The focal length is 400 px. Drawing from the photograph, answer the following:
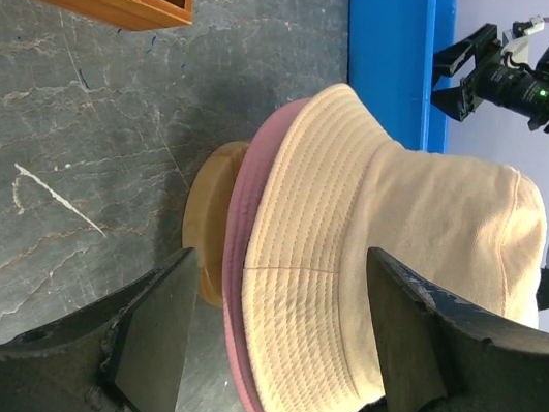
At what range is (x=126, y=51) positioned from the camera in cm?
25.3

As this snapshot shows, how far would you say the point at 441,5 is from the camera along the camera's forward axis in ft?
2.409

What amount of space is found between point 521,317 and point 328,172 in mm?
134

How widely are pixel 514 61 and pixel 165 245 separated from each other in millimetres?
601

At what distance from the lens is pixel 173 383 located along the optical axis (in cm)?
11.7

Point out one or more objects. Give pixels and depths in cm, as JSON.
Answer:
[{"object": "pink hat", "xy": [236, 218], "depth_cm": 25.1}]

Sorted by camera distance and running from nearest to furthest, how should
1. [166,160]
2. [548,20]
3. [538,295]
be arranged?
[166,160], [538,295], [548,20]

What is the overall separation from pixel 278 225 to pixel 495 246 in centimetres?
12.2

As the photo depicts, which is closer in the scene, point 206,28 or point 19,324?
point 19,324

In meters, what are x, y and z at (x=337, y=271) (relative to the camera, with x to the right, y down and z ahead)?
(0.038, 0.039, 0.242)

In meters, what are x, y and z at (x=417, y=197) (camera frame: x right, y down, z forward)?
(0.086, -0.005, 0.240)

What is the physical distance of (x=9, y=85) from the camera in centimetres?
19.6

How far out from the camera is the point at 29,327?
0.217 metres

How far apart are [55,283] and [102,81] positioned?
11.9 cm

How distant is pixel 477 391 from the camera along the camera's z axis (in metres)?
0.063

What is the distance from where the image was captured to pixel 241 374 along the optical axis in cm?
24.8

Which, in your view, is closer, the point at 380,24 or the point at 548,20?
the point at 380,24

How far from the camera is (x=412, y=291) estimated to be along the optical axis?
99 millimetres
